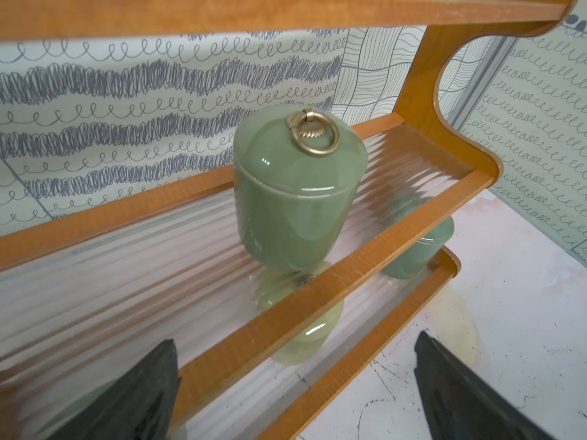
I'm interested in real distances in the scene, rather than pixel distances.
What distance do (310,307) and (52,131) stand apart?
314 mm

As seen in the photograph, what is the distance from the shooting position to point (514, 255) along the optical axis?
1.362 ft

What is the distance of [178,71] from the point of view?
27.3 centimetres

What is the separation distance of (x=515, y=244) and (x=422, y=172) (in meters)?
0.320

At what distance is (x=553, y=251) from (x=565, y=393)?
0.803 feet

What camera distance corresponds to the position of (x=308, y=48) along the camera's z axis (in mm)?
322

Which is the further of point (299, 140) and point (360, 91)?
point (360, 91)

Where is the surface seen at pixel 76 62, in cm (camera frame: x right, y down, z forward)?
(-20.3, -13.9, 23.2)

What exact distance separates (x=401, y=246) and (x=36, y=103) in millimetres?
357

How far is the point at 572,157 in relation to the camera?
0.455 m

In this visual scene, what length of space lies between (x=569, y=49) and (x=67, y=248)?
2.454 feet

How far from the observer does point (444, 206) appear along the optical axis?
0.225 meters

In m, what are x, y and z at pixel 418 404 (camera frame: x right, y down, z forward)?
(0.134, 0.185, 0.266)

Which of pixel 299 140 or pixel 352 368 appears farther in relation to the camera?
pixel 352 368

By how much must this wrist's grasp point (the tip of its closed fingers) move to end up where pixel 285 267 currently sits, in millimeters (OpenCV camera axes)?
(-7, -20, 64)

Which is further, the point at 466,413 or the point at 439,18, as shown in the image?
the point at 439,18

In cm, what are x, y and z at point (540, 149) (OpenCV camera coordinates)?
(50.8, -13.6, 49.2)

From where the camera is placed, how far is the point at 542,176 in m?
0.503

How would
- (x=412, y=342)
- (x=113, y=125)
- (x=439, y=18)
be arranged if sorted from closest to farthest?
(x=439, y=18), (x=113, y=125), (x=412, y=342)

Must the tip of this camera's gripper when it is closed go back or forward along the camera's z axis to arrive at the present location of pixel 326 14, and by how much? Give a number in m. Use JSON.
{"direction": "back", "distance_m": 0.022}

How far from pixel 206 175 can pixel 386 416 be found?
0.285 metres

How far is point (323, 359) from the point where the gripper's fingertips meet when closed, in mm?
209

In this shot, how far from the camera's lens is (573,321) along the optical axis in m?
0.350

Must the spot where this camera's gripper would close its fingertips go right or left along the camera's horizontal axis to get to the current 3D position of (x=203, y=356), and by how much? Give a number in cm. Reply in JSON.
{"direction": "left", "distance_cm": 4.9}

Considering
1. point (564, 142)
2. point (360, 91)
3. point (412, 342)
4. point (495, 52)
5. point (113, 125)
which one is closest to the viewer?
point (113, 125)

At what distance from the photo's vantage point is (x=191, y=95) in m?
0.296

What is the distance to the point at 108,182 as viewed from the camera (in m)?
0.322
